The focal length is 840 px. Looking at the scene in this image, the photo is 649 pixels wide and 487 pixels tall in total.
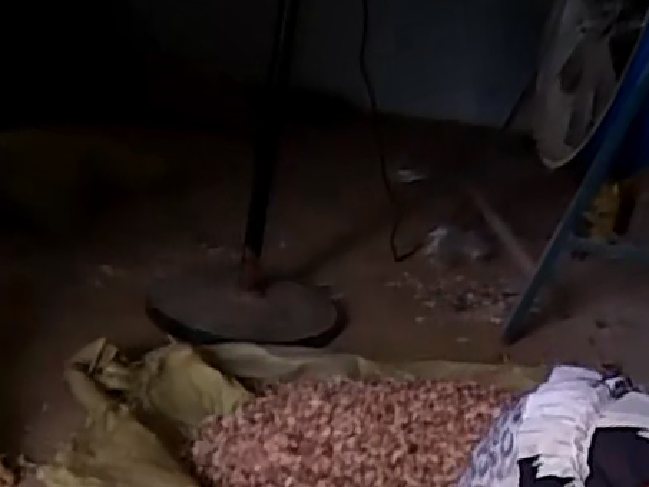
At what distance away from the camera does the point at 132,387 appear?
1.215 m

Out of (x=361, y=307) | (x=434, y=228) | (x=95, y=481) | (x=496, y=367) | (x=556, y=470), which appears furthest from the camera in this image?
(x=434, y=228)

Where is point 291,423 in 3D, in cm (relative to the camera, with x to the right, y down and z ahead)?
(-4.4, 24.2, 113.0)

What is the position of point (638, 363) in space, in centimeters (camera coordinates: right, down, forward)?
(58.8, 22.5, 159.5)

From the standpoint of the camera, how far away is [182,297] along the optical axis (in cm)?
144.7

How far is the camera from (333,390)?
119.9cm

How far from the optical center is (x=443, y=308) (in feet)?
5.248

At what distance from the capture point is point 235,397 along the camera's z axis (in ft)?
3.961

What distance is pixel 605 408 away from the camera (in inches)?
18.76

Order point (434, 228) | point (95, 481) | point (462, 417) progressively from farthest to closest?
point (434, 228) → point (462, 417) → point (95, 481)

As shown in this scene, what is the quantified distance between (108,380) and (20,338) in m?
0.292

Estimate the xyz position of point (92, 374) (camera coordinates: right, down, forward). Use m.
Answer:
(-0.339, 0.191, 1.220)

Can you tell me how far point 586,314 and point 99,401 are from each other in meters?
0.994

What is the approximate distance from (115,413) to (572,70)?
0.978 m

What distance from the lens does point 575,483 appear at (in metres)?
0.458

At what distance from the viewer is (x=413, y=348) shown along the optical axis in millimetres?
1464

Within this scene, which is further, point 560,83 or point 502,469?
point 560,83

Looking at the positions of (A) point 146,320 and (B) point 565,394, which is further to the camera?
(A) point 146,320

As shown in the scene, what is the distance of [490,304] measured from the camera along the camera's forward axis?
5.399 feet

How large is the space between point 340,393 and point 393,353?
26.2 centimetres

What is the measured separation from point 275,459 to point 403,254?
2.375 feet

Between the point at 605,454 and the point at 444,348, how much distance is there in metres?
1.038

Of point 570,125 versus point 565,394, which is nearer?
point 565,394
